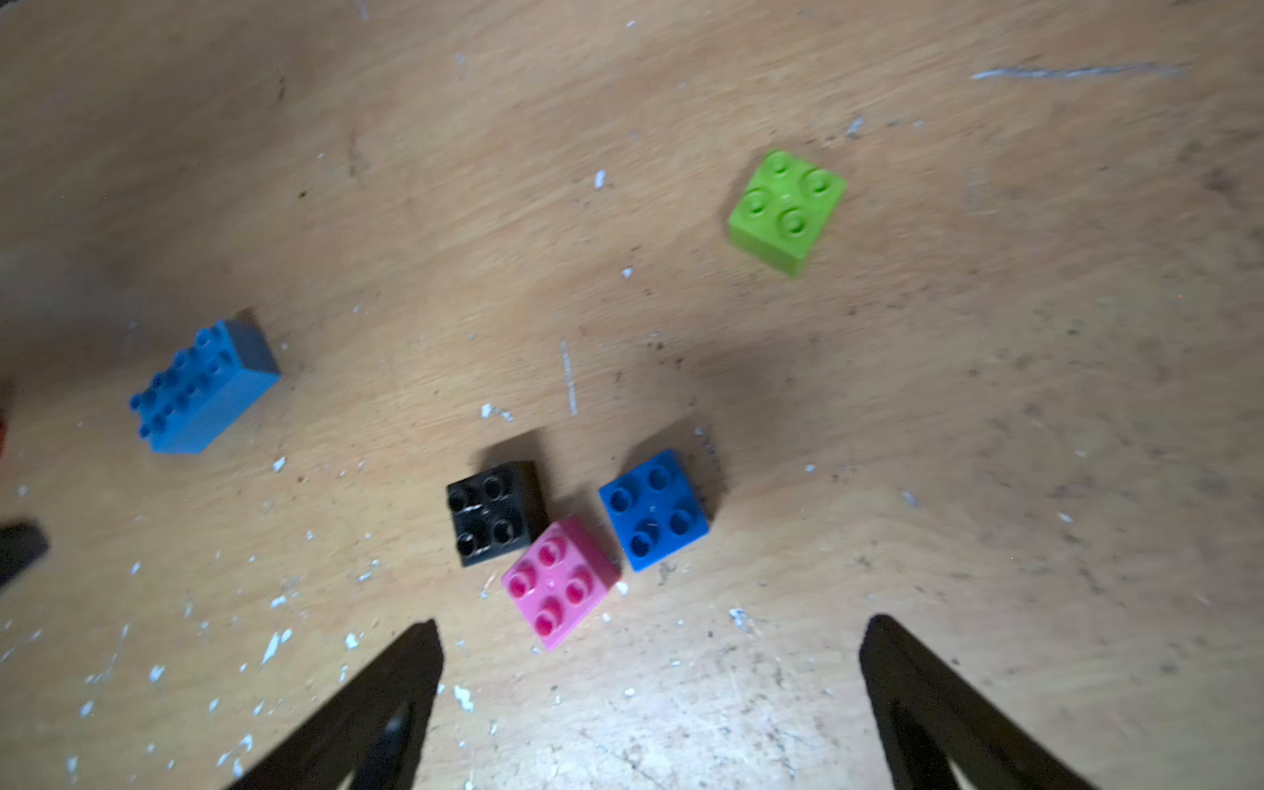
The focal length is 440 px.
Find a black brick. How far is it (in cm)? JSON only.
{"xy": [494, 512], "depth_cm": 17.4}
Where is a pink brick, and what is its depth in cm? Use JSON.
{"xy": [560, 581], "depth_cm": 16.4}
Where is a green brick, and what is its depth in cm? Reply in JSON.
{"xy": [787, 212], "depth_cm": 15.9}
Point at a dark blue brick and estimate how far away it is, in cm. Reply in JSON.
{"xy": [654, 509], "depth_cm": 16.0}
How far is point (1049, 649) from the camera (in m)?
0.14
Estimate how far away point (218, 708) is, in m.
0.21
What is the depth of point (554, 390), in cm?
19.6
